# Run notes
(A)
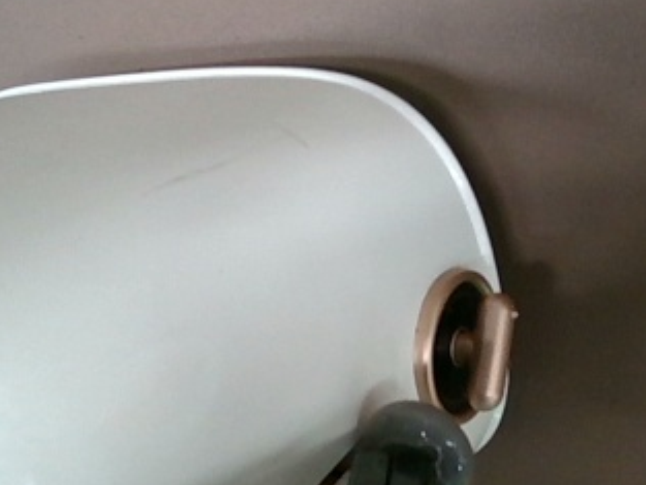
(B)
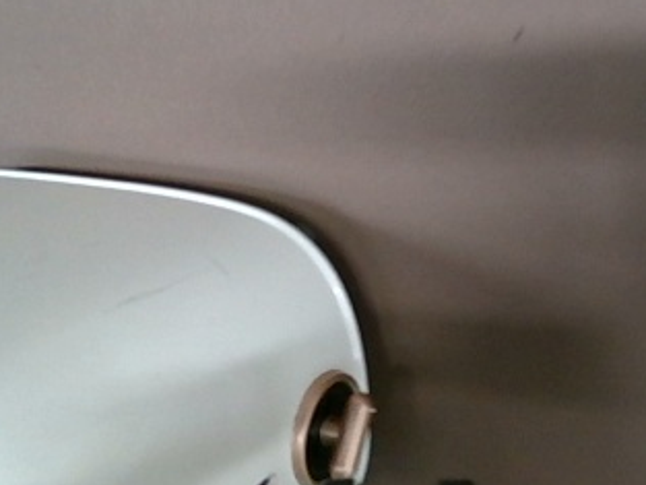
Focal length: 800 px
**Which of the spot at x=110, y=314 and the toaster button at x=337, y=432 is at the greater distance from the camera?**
the toaster button at x=337, y=432

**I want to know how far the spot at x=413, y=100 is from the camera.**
about 257 millimeters

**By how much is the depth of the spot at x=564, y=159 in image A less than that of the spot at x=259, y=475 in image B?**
40 millimeters

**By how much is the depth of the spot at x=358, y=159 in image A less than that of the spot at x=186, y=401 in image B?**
34 millimeters

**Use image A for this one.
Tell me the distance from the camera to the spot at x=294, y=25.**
about 238 millimeters

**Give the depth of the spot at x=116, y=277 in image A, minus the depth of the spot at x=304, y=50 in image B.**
-128 millimeters

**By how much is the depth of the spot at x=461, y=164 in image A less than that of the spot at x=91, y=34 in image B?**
98 millimeters

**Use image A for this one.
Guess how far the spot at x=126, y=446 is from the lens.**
about 131 millimeters

